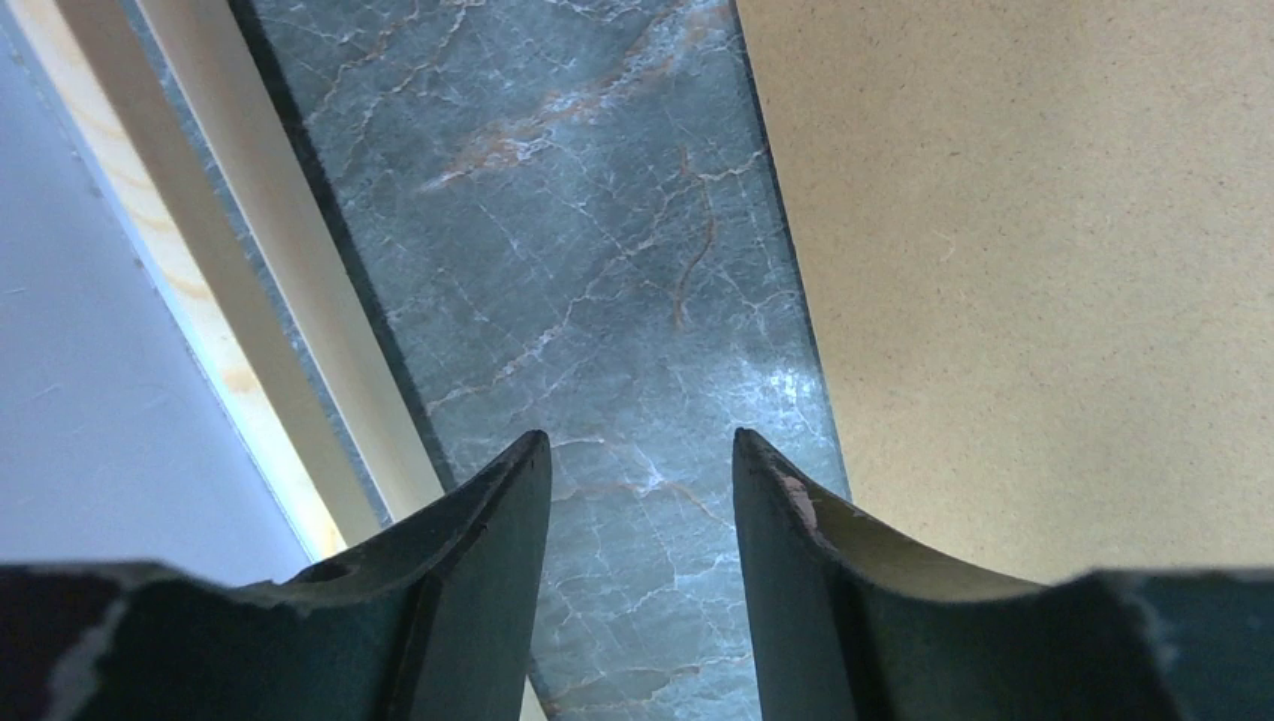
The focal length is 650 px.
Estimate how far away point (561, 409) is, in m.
0.188
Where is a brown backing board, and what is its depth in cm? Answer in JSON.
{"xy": [1023, 143], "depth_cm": 13.2}
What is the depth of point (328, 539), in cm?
16.8
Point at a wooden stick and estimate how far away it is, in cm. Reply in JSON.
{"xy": [81, 36], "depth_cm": 12.2}
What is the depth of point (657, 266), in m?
0.162
